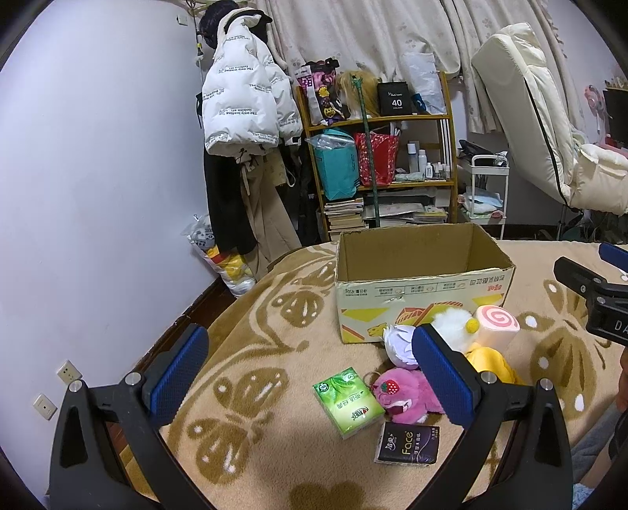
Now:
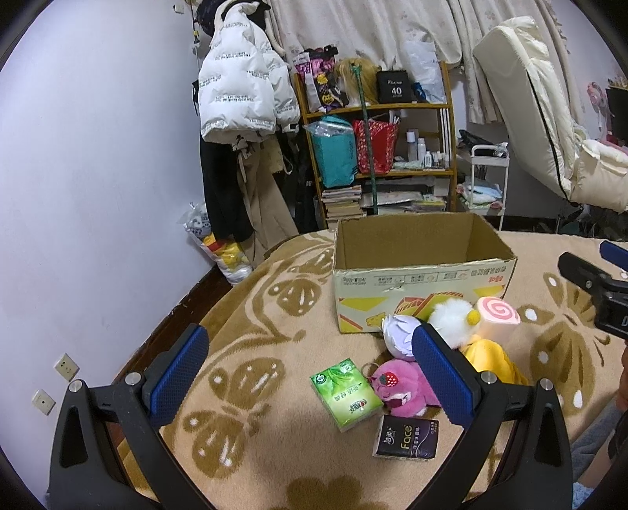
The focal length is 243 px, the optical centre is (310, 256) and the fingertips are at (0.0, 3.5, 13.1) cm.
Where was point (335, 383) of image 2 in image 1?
[337, 392]
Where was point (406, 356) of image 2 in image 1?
[407, 364]
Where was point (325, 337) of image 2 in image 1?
[327, 347]
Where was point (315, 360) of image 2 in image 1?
[318, 369]
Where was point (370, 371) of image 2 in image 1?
[372, 379]
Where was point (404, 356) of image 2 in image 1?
[405, 364]
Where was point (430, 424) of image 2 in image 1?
[431, 430]
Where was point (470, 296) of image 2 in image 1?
[469, 305]
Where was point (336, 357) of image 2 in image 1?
[339, 367]
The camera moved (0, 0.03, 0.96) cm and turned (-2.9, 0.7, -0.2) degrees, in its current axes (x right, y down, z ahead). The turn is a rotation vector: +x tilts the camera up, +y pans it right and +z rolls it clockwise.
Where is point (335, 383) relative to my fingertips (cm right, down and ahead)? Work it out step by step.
In image 1: (337, 392)
Lens distortion: too large to triangulate
Estimated depth: about 24.1 cm
Right of the camera: about 2.8 cm
Down from the camera: about 14.1 cm
Offset = (right, down, depth) - fingertips = (2.8, 14.1, 24.1) - (0.0, 3.5, 13.1) = (2.8, 10.6, 11.0) cm
Between the fingers? no
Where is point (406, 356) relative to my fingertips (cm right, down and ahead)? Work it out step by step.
In image 1: (407, 364)
Lens distortion: too large to triangulate
Estimated depth: about 23.3 cm
Right of the camera: about 10.5 cm
Down from the camera: about 10.9 cm
Offset = (right, down, depth) - fingertips = (10.5, 10.9, 23.3) - (0.0, 3.5, 13.1) = (10.5, 7.4, 10.2) cm
Between the fingers? no
